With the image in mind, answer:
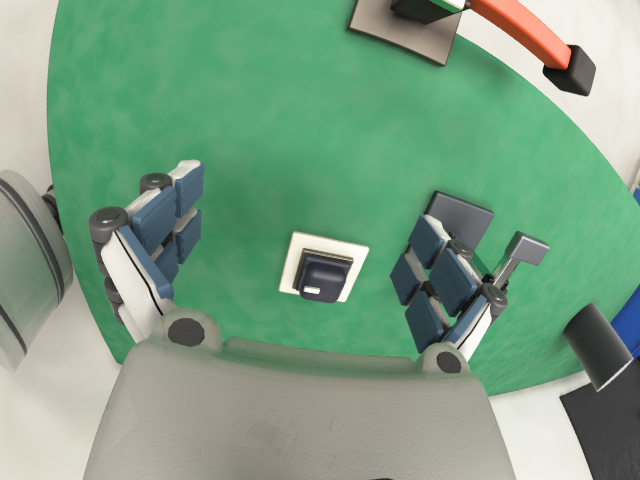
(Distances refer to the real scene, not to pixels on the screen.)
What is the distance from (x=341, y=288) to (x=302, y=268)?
0.06m

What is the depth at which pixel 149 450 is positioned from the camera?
25 millimetres

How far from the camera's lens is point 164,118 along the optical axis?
0.25 m

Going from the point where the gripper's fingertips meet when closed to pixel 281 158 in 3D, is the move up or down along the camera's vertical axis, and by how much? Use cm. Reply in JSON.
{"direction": "up", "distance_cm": 8.3}

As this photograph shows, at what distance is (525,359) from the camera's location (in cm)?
62.8

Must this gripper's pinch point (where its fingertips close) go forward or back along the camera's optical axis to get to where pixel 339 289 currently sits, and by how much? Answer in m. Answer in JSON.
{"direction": "forward", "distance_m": 0.191}

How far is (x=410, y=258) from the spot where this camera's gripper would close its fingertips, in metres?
0.06

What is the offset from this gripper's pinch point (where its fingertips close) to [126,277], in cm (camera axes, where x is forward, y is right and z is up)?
(-9.0, -4.5, -1.8)

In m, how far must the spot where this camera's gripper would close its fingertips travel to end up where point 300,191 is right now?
0.17

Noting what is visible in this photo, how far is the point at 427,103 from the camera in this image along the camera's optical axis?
25.8 centimetres

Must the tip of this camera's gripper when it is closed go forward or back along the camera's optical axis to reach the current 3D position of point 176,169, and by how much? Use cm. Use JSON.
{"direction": "back", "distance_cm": 3.7}

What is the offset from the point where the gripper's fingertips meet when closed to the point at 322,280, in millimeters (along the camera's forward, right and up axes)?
(181, 10, -58)

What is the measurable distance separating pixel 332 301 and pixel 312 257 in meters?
0.07

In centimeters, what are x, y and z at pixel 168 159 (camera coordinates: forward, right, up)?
(28.0, -18.3, 9.7)

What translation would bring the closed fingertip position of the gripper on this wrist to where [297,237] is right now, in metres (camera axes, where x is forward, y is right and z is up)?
(0.190, -0.021, -0.005)

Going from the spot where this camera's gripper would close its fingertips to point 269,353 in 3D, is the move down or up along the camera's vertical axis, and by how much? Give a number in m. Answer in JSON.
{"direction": "down", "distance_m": 0.033}

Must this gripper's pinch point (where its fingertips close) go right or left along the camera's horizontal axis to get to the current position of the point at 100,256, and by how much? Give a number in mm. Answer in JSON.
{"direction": "left", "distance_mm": 65}

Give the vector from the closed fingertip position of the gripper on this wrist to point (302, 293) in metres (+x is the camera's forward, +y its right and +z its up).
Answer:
(0.196, -0.016, -0.078)

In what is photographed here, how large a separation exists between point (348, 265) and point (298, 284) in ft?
0.24

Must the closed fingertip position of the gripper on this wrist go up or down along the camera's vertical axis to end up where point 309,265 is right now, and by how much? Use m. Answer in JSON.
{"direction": "down", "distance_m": 0.040}
